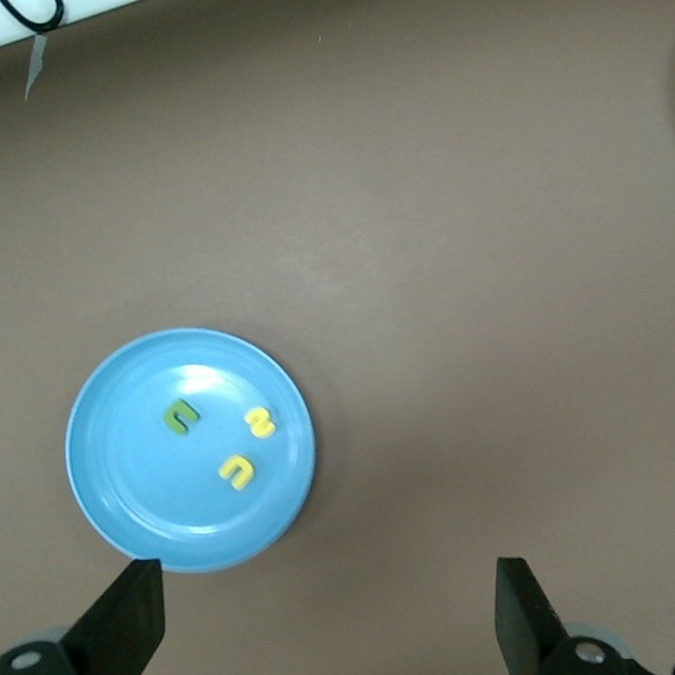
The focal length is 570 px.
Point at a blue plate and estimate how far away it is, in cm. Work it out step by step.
Position in the image: (190, 441)
Edge pixels: (66, 451), (314, 451)
Apparent size = 314 - 66 = 248 px
True size ≈ 19.7 cm
Depth = focal length * true size / apparent size = 570 * 19.7 / 248 = 45.3 cm
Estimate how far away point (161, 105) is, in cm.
46.7
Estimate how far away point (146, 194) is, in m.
0.468
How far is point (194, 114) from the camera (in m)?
0.469
